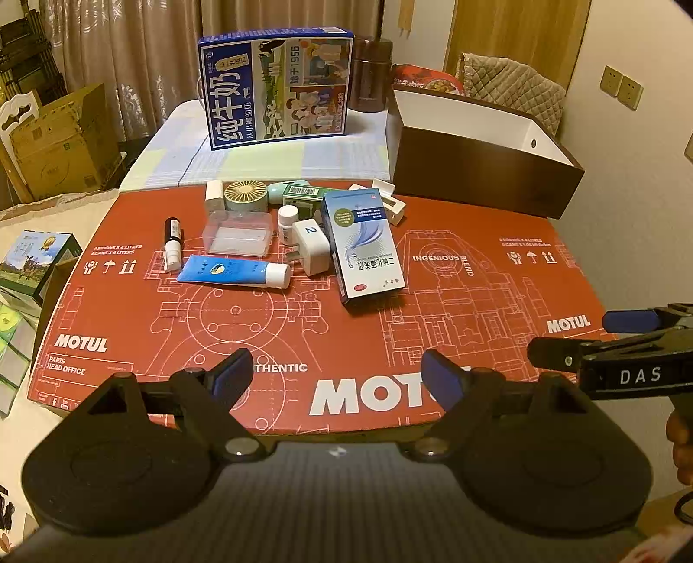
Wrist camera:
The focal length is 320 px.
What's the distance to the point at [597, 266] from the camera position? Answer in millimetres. 811 mm
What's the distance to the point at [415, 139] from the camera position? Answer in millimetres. 433 mm
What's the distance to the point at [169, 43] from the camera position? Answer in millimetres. 1162 mm
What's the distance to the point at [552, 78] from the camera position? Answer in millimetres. 761 mm
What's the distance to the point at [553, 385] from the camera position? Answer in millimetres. 77 mm
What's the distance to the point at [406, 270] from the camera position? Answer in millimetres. 402 mm
